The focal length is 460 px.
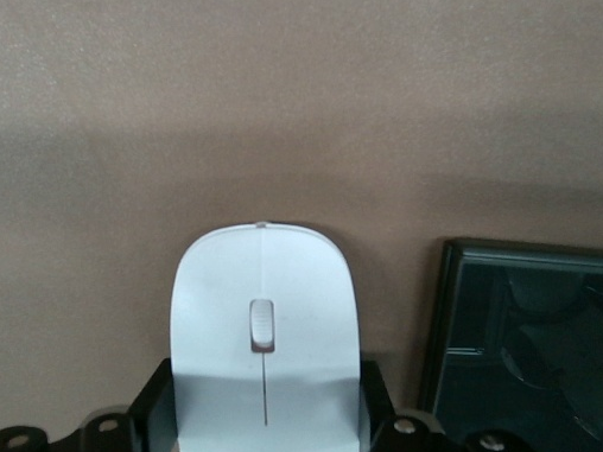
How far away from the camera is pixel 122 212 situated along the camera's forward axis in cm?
14.2

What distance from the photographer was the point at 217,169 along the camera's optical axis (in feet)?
0.45

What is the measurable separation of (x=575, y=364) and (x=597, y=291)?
0.03 m

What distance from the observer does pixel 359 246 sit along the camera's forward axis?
0.471ft

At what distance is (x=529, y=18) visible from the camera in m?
0.13

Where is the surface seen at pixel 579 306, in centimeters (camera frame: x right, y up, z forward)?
(8.4, -2.4, 13.8)

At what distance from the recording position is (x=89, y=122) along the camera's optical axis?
13.5cm

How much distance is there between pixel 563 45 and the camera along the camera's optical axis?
13.0cm

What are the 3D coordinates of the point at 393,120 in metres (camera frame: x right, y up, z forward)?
(0.027, 0.031, 0.135)

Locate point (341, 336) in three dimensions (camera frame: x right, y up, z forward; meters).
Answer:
(0.012, -0.032, 0.133)

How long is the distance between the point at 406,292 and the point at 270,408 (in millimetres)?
55

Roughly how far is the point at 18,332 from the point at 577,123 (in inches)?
7.42

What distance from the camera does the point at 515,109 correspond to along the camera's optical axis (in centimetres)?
13.4

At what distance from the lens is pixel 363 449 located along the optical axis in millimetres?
133

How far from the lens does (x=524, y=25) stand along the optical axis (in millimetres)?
128

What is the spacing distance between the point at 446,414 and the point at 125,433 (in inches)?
3.79

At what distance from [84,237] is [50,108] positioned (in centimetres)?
4.0

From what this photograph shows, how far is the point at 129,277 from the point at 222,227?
0.114 feet
